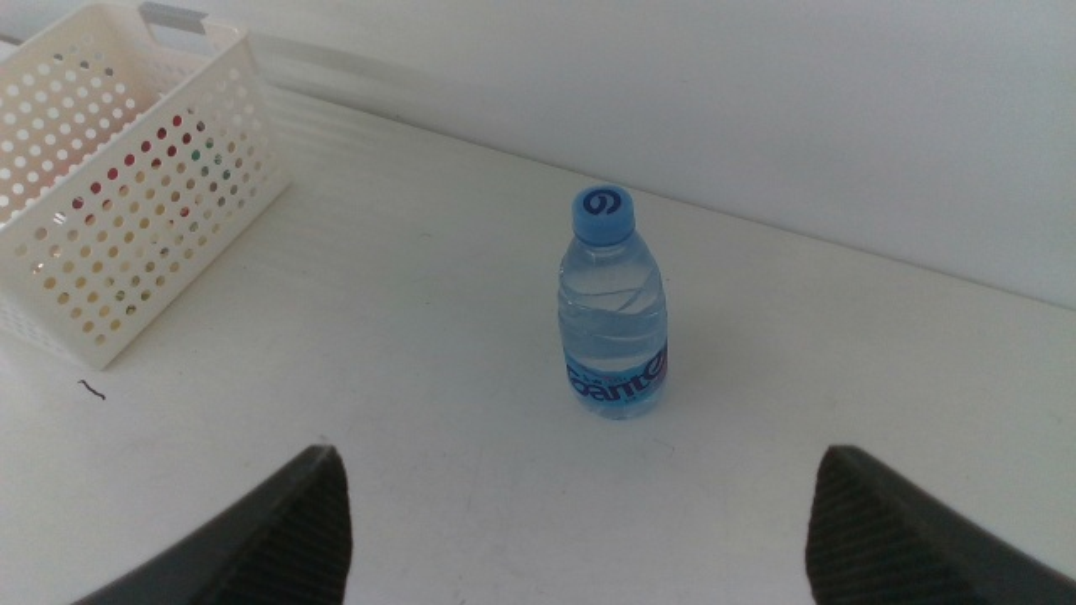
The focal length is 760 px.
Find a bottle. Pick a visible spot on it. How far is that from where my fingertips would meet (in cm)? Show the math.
Where the fingertips would meet: pixel (574, 511), depth ≈ 11.9 cm
Bottle: pixel (611, 296), depth ≈ 39.5 cm
Ahead = object depth - fingertip depth = 39.5 - 11.9 = 27.6 cm
Right of the fingertips ≈ 3.6 cm
Down from the fingertips ≈ -3.7 cm
Total distance = √(ahead² + right² + down²) = √(27.6² + 3.6² + (-3.7)²) = 28.1 cm
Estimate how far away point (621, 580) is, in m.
0.420
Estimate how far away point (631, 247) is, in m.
0.383
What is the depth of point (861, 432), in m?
0.463
